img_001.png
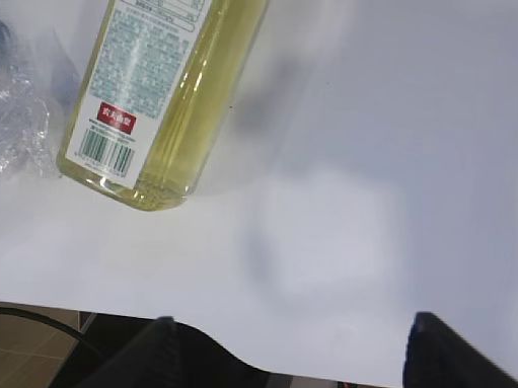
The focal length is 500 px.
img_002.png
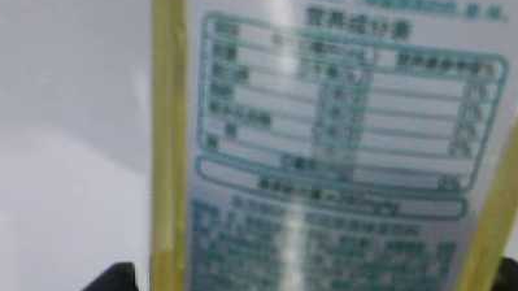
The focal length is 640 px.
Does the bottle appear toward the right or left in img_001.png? Left.
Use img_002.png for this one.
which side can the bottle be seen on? Right.
